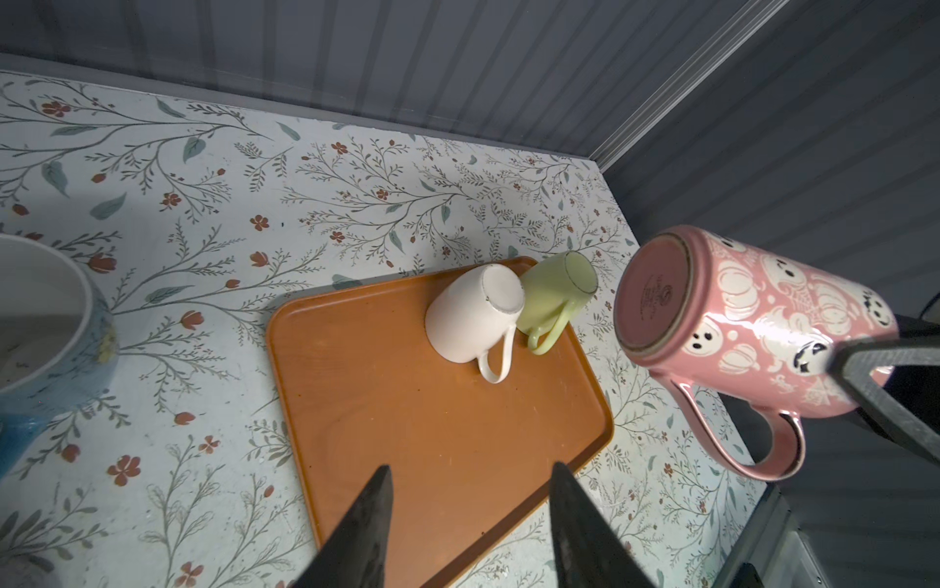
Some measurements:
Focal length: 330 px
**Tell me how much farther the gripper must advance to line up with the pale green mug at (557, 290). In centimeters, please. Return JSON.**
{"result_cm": 28.5}

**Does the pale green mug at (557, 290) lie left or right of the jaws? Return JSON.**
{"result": "right"}

